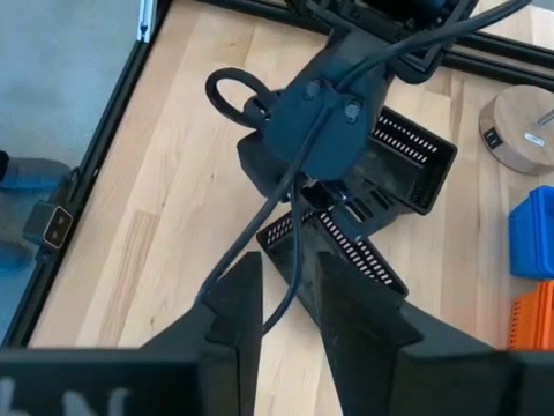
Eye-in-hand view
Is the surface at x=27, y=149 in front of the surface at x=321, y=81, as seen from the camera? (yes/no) No.
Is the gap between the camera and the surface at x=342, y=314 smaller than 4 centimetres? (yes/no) No.
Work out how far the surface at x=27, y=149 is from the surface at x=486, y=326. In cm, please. 151 centimetres.
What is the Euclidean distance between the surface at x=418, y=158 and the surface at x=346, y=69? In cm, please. 38 centimetres.
